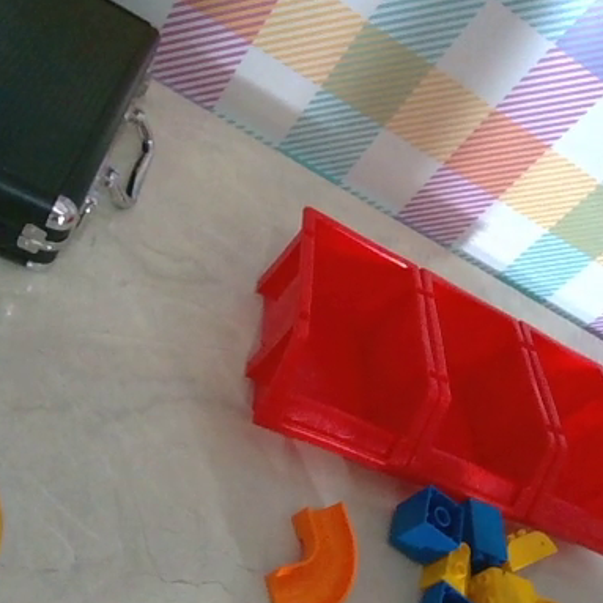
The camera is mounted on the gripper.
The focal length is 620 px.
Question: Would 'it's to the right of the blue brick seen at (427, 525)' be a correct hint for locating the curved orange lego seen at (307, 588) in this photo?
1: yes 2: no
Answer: 2

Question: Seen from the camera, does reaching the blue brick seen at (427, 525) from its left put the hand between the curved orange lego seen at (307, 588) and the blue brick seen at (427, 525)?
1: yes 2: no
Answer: 1

